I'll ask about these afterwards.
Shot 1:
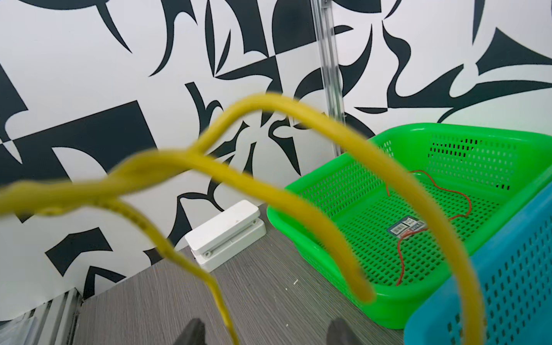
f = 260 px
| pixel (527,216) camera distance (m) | 0.248 |
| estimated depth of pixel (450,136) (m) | 0.475 |
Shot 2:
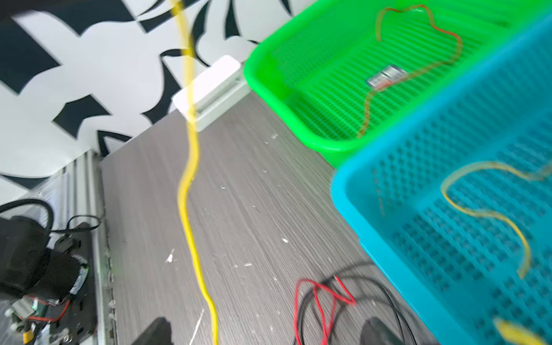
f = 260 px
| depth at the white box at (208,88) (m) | 0.478 |
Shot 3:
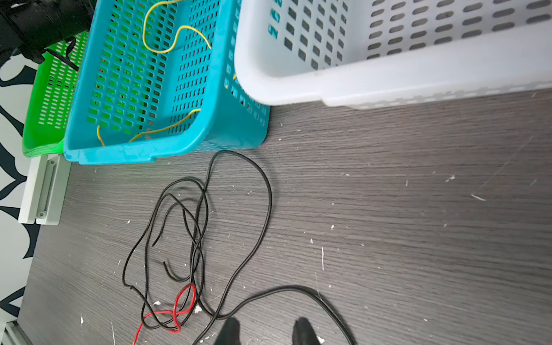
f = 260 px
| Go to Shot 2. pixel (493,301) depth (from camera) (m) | 0.234 |
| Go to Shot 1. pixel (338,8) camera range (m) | 0.625 |
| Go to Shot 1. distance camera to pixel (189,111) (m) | 0.554 |
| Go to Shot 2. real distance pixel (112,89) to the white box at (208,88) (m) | 0.239 |
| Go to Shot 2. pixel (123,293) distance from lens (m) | 0.371 |
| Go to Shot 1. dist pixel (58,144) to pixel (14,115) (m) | 0.069 |
